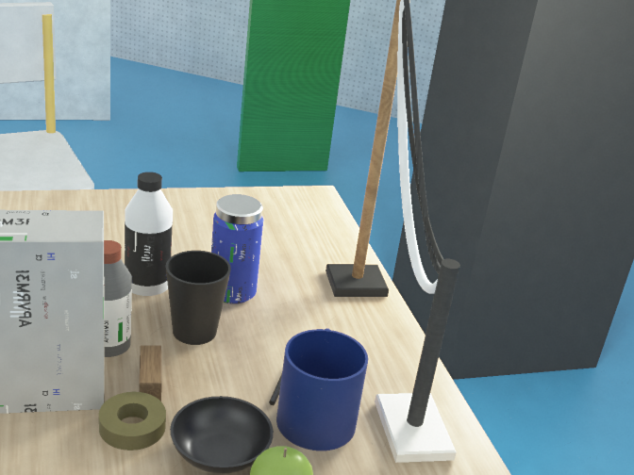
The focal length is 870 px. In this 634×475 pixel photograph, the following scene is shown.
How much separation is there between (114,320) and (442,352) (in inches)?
66.77

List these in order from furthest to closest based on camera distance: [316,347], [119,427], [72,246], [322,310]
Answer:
[322,310] → [316,347] → [119,427] → [72,246]

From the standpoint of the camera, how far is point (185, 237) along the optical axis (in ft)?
4.15

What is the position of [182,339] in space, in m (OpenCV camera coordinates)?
(-0.162, 0.123, 1.043)

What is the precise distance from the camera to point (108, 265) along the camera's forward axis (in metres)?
0.96

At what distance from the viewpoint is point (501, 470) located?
920mm

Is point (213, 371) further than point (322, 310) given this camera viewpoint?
No

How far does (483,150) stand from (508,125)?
137mm

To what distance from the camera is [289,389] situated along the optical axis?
0.90 metres

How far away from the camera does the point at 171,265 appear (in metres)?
1.03

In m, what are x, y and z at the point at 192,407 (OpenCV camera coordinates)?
(-0.130, 0.179, 0.908)

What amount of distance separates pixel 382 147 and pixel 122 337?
0.40 m

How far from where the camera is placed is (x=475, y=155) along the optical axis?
2311 mm

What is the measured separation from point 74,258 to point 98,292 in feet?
0.15

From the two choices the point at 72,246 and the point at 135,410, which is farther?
the point at 135,410

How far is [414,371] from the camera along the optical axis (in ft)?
3.45

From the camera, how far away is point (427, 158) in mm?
2603
